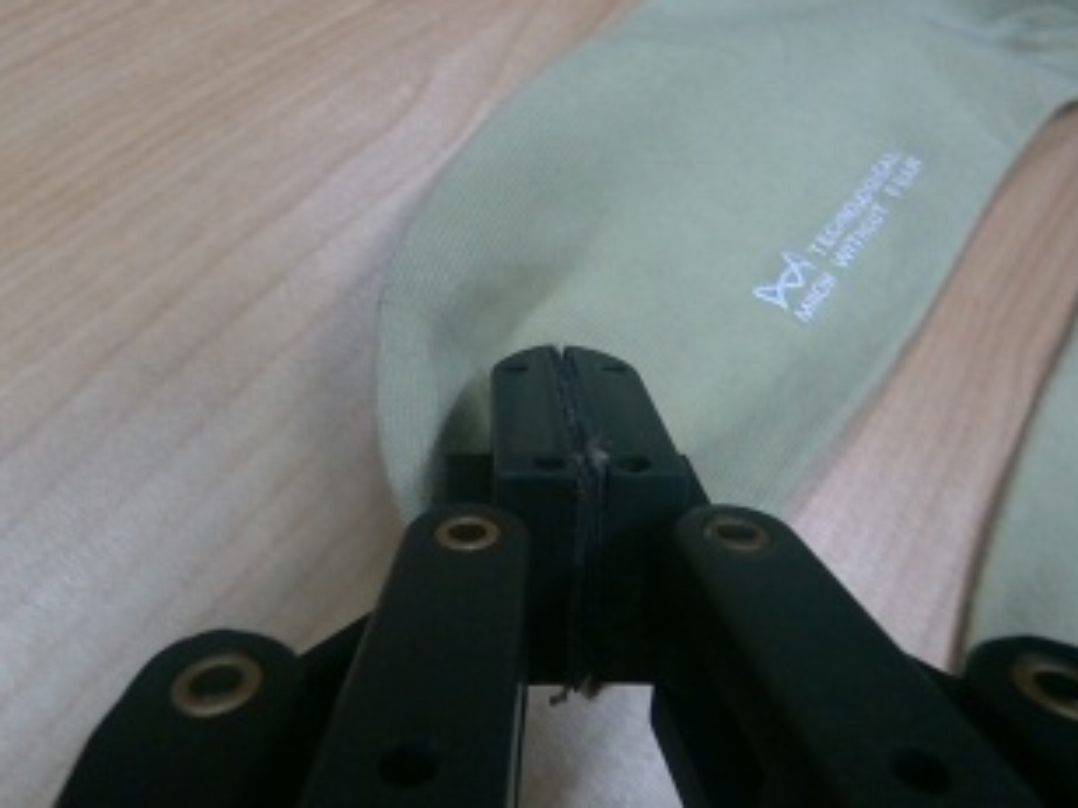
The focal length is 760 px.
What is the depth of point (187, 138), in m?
0.13
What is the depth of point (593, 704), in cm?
9.9
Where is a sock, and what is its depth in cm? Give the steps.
Pixel: (701, 215)
Endpoints: (536, 81), (890, 360)
Span in pixels = √((890 - 536)² + (360 - 81)²) = 451 px
Physical span ≈ 7.5 cm
Distance from the camera = focal length · physical span / span in pixels = 760 · 7.5 / 451 = 12.6 cm
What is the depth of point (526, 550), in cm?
6.7
